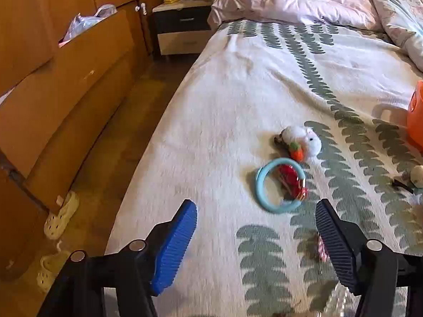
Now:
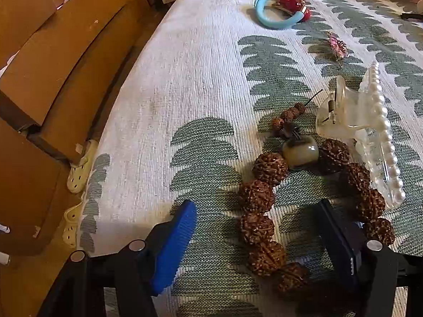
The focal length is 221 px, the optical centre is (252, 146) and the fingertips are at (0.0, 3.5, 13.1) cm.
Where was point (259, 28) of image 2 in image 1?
[257, 210]
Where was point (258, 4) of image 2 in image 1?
[259, 177]
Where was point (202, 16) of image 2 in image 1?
[202, 168]
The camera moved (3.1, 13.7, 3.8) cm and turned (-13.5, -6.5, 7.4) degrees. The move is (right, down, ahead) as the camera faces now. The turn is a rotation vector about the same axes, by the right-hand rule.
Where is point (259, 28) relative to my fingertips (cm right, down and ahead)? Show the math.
Match in image 1: (257, 210)
Lens distortion: too large to triangulate
Estimated depth ≈ 21.1 cm
Right of the camera ≈ 0.8 cm
Down from the camera ≈ -12.6 cm
From the fingertips = (right, down, depth) - fingertips = (0.8, -12.6, 21.1) - (0.0, 3.5, 13.1) = (0.8, -16.1, 8.0) cm
Between the fingers? no
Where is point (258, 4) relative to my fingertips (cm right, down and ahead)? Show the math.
Match in image 1: (259, 177)
Lens distortion: too large to triangulate
Estimated depth ≈ 21.7 cm
Right of the camera ≈ 0.6 cm
Down from the camera ≈ -16.5 cm
From the fingertips = (right, down, depth) - fingertips = (0.6, -16.5, 21.7) - (0.0, 3.5, 13.1) = (0.6, -20.0, 8.6) cm
Between the fingers? no
